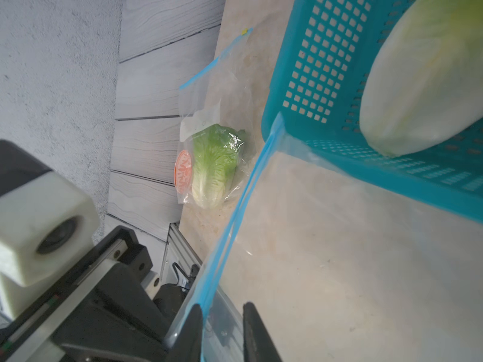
Prompt: Looking at the cabbage seen at (217, 144), how wide is it?
Response: Side to side, the width of the cabbage seen at (217, 144) is about 9.4 cm.

Prompt: Give me a length estimate for the cabbage seen at (217, 144).
Response: Tip to tip, the cabbage seen at (217, 144) measures about 15.8 cm.

Prompt: Quick one: depth of the cabbage seen at (217, 144)?
Response: By my estimate, the cabbage seen at (217, 144) is 38.3 cm from the camera.

